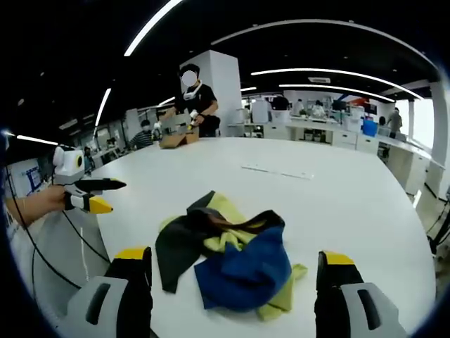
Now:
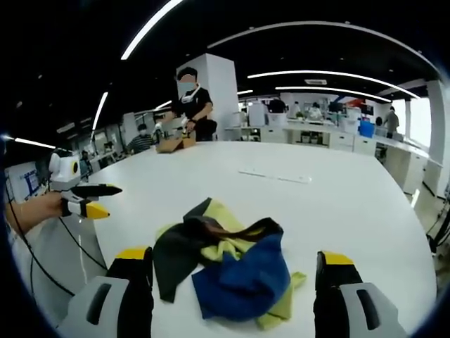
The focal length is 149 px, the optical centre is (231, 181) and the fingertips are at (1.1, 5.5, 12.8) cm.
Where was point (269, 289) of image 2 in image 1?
[271, 280]
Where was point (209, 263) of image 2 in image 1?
[212, 253]
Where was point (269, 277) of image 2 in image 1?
[271, 268]
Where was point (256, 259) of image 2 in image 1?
[258, 250]
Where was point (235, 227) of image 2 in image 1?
[237, 219]
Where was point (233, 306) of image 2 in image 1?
[234, 296]
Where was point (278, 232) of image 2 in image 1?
[279, 224]
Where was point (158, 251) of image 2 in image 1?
[161, 242]
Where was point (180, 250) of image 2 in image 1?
[183, 242]
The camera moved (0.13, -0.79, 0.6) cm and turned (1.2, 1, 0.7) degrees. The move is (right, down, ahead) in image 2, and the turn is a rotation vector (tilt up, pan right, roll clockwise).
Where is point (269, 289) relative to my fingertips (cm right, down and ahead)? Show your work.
Same point in image 1: (271, 280)
Lens distortion: too large to triangulate
Depth by eye ~ 14.2 cm
Right of the camera ~ 4.6 cm
Down from the camera ~ 13.1 cm
From the fingertips = (right, down, depth) - fingertips = (4.6, 13.1, 14.2) - (1.1, 5.5, 12.8) = (3.5, 7.6, 1.4) cm
If I closed now, would that point be between the fingertips? no
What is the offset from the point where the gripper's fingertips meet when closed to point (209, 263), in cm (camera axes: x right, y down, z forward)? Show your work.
Same point in image 1: (212, 253)
Lens distortion: too large to triangulate
Depth by eye ~ 23.1 cm
Right of the camera ~ -3.8 cm
Down from the camera ~ 14.2 cm
From the fingertips = (right, down, depth) - fingertips = (-3.8, 14.2, 23.1) - (1.1, 5.5, 12.8) = (-4.9, 8.7, 10.3) cm
If I closed now, would that point be between the fingertips? no
